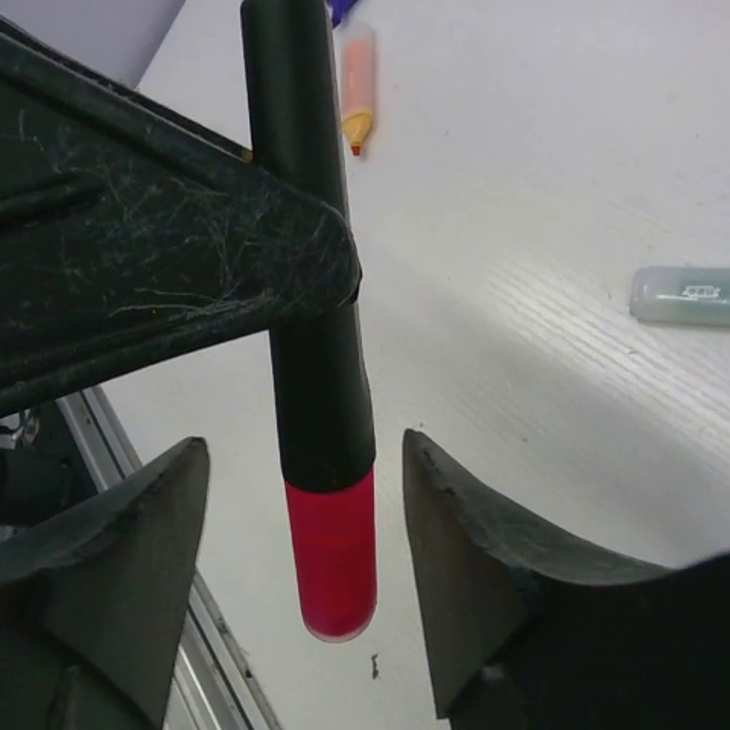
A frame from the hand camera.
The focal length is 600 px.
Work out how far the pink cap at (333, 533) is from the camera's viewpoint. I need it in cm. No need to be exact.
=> 10 cm
